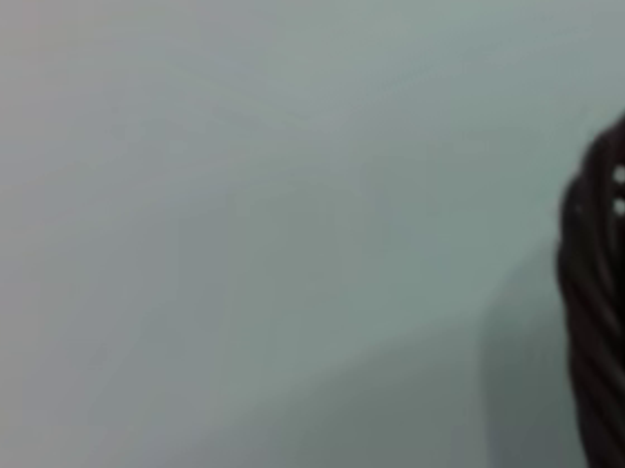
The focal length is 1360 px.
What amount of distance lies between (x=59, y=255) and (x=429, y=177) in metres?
0.112

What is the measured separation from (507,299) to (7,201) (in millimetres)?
155

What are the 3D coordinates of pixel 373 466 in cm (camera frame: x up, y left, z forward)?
(-6.2, -1.6, 36.1)

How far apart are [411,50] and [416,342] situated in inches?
3.97

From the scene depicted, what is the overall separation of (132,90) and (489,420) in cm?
15.9

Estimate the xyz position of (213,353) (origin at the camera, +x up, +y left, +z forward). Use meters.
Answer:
(-0.034, 0.028, 0.386)

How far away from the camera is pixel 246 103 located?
42.7 centimetres

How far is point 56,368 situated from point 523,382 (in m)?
0.131

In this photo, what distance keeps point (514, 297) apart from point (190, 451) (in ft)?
0.324

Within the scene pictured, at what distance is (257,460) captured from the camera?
0.368m

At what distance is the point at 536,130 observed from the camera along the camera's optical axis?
1.326 ft

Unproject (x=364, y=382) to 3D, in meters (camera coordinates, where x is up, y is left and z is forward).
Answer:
(-0.041, -0.014, 0.374)

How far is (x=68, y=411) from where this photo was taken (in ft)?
1.261

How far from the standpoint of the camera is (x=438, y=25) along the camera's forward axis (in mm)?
429

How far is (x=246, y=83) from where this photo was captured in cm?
43.1

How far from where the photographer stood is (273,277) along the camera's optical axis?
1.296 feet

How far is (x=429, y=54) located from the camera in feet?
1.391

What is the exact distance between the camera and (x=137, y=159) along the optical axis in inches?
16.66
